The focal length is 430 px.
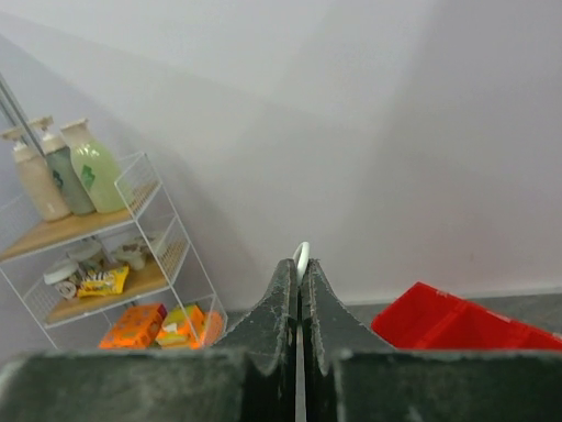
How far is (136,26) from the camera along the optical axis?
88.6 centimetres

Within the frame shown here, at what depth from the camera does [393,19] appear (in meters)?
0.73

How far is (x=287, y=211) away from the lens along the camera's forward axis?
3.241ft

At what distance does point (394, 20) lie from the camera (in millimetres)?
728

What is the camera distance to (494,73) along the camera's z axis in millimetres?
716

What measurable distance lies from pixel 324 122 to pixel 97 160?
0.44 metres

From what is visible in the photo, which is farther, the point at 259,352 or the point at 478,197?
the point at 478,197

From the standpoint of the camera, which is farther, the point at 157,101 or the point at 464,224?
the point at 157,101

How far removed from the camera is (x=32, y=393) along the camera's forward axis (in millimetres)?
33

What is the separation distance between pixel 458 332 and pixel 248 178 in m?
0.54

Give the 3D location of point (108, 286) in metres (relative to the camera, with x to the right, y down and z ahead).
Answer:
(-0.361, 0.158, 0.914)

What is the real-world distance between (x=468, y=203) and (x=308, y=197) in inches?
13.10

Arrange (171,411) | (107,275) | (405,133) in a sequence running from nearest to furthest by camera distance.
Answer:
(171,411) < (405,133) < (107,275)

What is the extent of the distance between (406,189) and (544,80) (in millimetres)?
309

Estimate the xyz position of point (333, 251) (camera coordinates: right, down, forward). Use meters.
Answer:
(0.123, 0.094, 1.000)

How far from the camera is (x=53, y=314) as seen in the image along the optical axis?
3.067ft

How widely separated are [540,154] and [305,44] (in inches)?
18.71

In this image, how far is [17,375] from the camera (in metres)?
0.03

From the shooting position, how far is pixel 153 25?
0.87 m

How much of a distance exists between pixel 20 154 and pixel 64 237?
213mm

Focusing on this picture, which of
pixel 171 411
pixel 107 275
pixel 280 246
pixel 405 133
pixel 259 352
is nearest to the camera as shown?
pixel 171 411

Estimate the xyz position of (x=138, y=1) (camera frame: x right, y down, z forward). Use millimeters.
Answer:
(-278, -411, 860)

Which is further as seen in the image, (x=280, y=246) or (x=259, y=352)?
(x=280, y=246)
